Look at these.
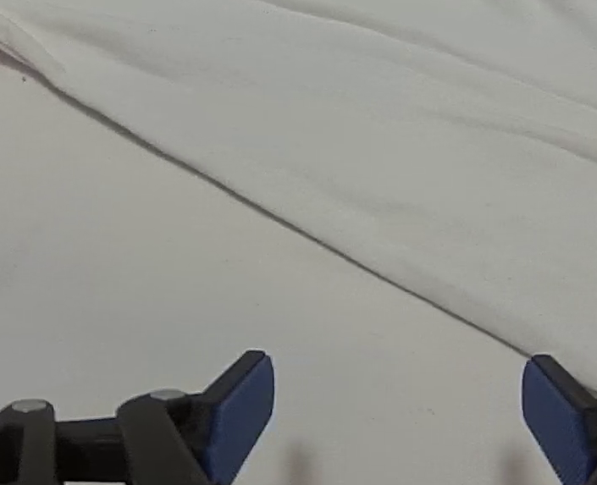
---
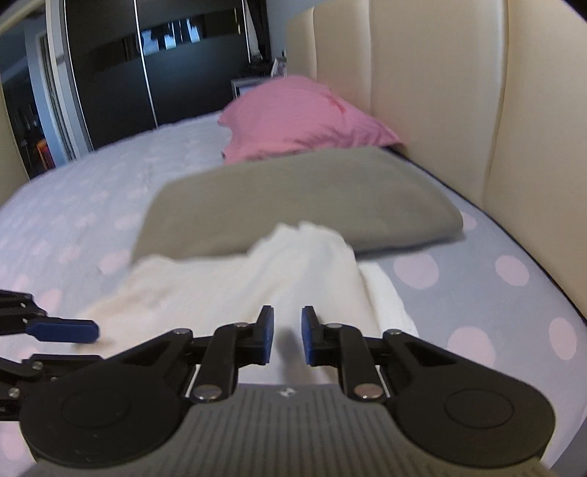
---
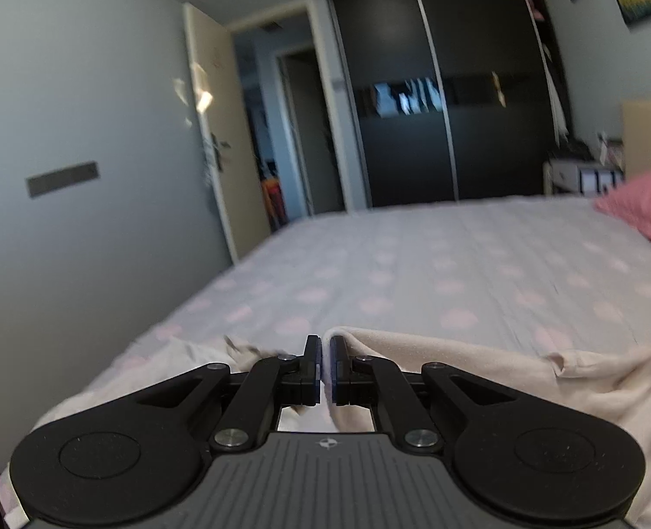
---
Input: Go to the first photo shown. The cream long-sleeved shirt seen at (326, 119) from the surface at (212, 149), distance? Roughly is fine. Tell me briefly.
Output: About 51 mm apart.
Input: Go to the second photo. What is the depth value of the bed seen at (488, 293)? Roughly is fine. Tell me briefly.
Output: The camera is 315 mm from the bed seen at (488, 293).
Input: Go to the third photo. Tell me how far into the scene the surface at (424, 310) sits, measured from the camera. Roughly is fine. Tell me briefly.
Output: About 635 mm from the camera.
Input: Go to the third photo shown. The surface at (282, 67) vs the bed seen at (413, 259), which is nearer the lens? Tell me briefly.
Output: Should be the bed seen at (413, 259).
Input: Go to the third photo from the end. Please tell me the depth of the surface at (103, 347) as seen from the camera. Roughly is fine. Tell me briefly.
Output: Close to 237 mm.
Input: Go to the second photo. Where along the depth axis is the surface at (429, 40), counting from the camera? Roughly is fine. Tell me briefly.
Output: It's roughly 414 mm from the lens.
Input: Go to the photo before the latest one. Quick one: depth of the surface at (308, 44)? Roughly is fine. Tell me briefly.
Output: Looks like 999 mm.
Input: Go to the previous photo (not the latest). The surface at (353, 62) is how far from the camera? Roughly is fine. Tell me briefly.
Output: Close to 736 mm.
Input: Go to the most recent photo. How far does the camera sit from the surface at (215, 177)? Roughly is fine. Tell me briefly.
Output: Roughly 1987 mm.
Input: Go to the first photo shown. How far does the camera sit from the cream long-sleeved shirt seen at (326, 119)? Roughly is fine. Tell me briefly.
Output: The depth is 272 mm.
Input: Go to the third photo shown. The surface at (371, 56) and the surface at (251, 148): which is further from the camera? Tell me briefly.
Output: The surface at (251, 148) sits farther back.
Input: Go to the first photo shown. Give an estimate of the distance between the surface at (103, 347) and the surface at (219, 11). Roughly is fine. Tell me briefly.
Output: Around 178 mm.
